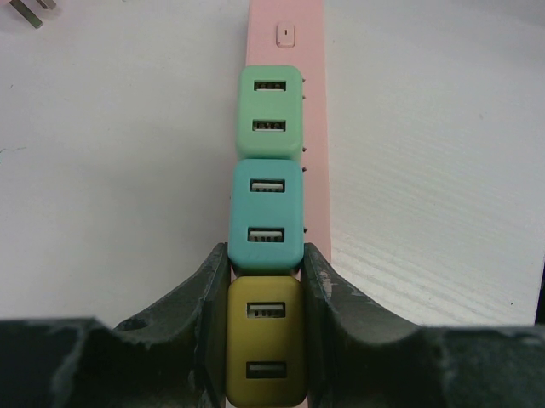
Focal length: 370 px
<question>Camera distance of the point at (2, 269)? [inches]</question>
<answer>~7.5 in</answer>
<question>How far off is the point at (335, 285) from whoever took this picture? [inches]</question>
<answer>~3.9 in</answer>
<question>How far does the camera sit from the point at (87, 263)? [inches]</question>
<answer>~7.6 in</answer>
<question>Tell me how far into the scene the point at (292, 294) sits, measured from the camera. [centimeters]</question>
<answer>~11.9 cm</answer>
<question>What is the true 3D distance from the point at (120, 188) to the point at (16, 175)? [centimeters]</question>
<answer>~6.1 cm</answer>
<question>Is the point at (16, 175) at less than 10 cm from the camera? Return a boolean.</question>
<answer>false</answer>
